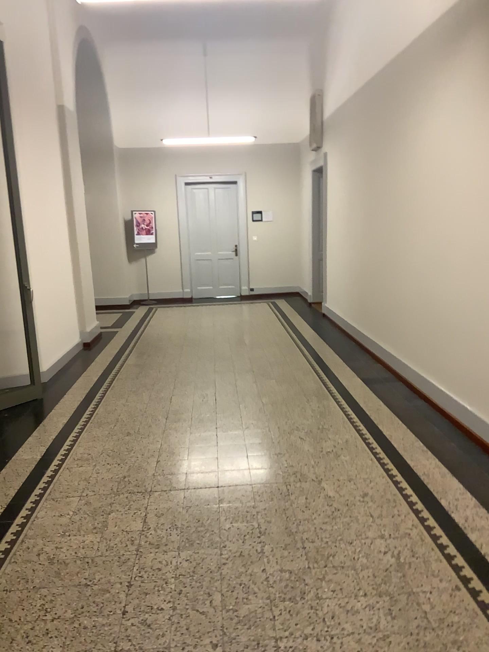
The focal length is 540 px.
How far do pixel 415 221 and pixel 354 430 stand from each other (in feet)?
6.19

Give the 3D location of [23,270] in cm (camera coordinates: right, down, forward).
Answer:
(-194, -43, 476)

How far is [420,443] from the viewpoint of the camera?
3654mm

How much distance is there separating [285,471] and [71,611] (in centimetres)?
153

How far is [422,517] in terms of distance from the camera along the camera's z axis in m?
2.78

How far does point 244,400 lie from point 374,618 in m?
2.67

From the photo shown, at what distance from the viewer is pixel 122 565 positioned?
2.48 metres

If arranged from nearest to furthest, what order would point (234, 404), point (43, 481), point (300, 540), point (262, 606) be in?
point (262, 606)
point (300, 540)
point (43, 481)
point (234, 404)

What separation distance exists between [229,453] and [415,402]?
1693 millimetres

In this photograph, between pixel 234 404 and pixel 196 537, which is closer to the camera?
pixel 196 537

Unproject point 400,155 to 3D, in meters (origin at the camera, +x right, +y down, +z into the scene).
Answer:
(1.42, -1.49, 4.91)

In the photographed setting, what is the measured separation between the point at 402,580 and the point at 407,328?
9.19 feet

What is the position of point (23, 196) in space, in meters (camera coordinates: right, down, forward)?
(-1.91, -1.06, 4.67)

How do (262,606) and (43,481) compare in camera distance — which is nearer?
(262,606)

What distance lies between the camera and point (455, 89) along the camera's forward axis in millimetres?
3832

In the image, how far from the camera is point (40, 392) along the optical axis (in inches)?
195

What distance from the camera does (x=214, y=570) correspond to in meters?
2.43

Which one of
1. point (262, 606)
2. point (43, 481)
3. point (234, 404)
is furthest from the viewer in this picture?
point (234, 404)

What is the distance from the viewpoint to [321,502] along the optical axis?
2.98 metres

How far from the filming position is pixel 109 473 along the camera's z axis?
3402 millimetres

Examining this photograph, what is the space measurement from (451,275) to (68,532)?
10.2 feet

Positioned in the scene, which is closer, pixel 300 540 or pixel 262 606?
pixel 262 606

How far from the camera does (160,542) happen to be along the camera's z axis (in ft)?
8.68
